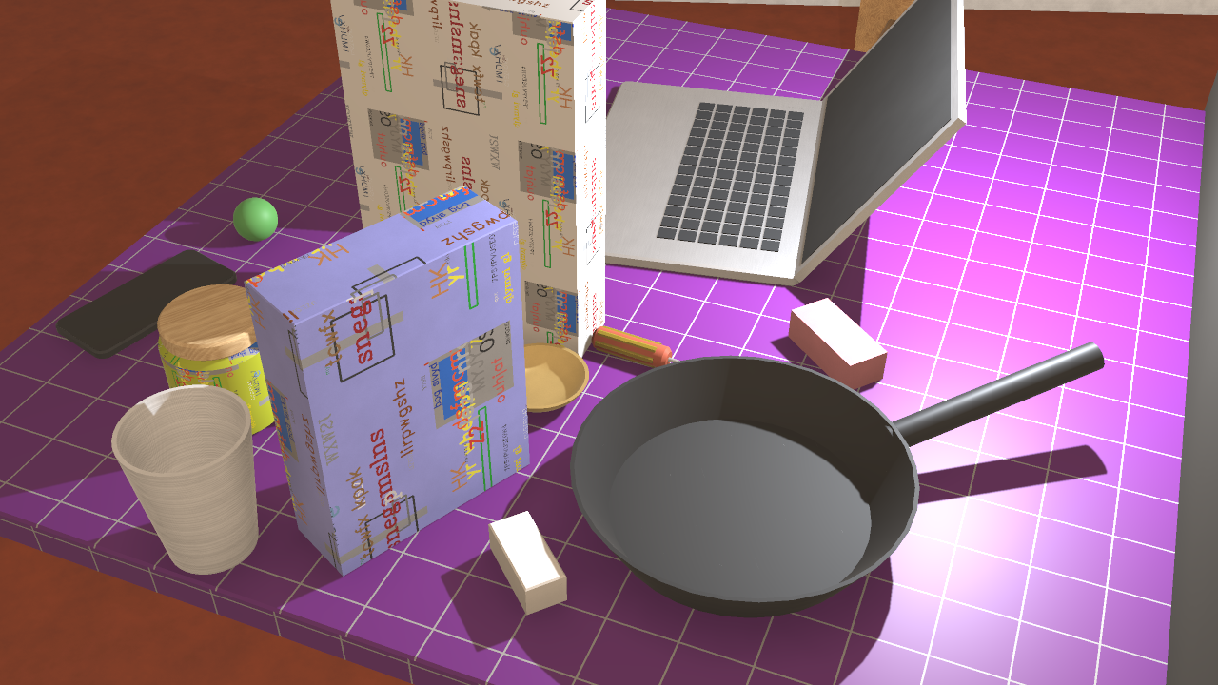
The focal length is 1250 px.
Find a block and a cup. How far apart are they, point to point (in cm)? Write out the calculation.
Block: pixel (527, 562), depth ≈ 82.4 cm
Cup: pixel (204, 498), depth ≈ 79.5 cm
Offset across the image ≈ 20.8 cm
Depth offset = 82.4 − 79.5 = 2.9 cm
Distance = √(offset across the image² + depth offset²) = √(20.8² + 2.9²) = 21.0 cm
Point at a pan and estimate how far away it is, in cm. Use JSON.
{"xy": [765, 476], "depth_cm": 91.8}
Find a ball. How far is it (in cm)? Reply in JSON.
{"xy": [255, 219], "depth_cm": 113.3}
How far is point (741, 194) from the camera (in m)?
1.201
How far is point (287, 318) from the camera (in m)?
0.717
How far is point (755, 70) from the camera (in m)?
1.431
